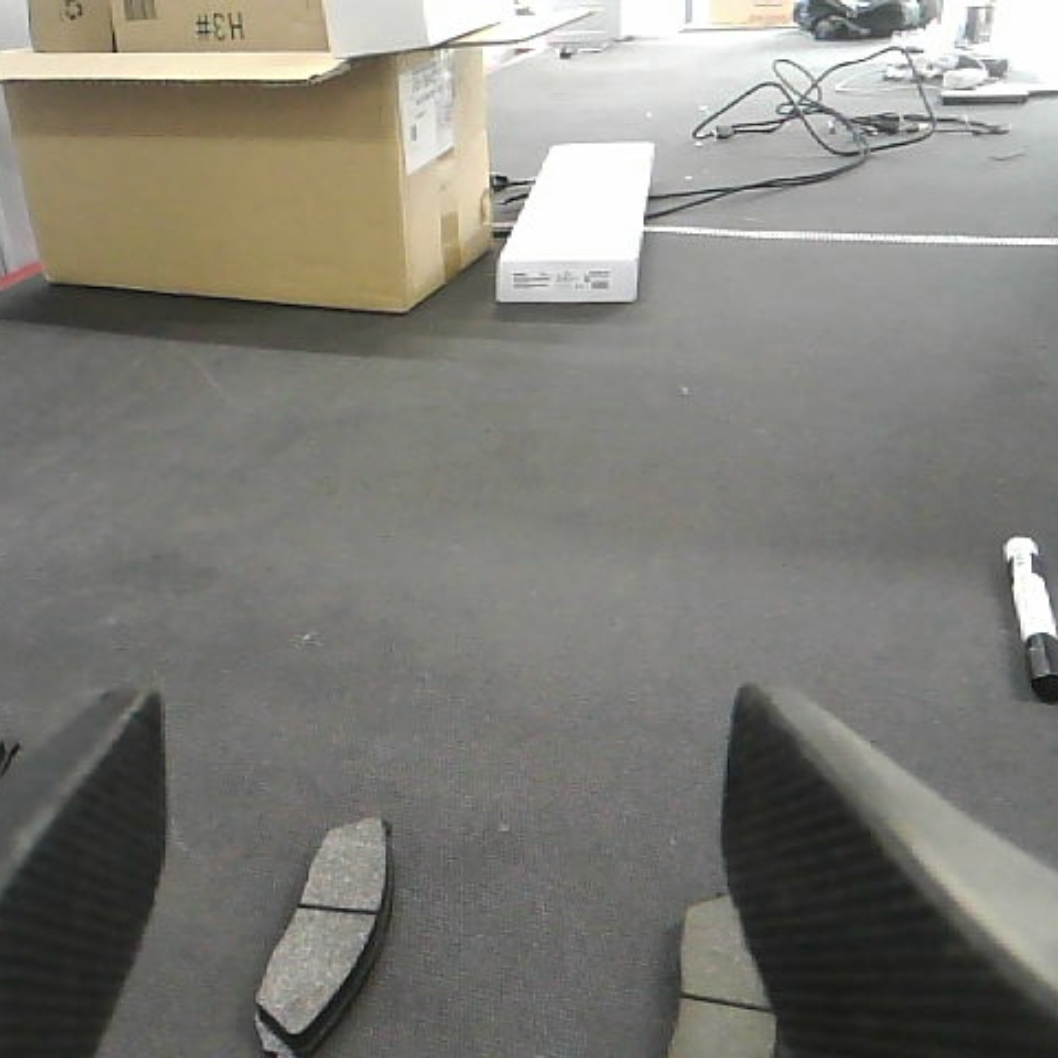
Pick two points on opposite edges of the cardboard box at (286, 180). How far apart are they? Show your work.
True size: about 50.5 cm
Endpoints: (26, 183), (489, 179)
Size in the image = sqrt((489 - 26)^2 + (183 - 179)^2) = 463 px
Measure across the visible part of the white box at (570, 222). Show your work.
True size: about 13.6 cm
Endpoints: (516, 222), (642, 222)
Size in the image = 642 - 516 = 126 px
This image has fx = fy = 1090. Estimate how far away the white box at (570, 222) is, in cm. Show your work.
Distance = focal length * true size / size in the image = 1090 * 13.6 / 126 = 117.7 cm
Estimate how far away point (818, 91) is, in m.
2.132
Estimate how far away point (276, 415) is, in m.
0.895
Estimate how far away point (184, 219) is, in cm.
114.0
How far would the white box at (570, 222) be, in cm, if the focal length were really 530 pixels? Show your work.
Distance = focal length * true size / size in the image = 530 * 13.6 / 126 = 57.2 cm
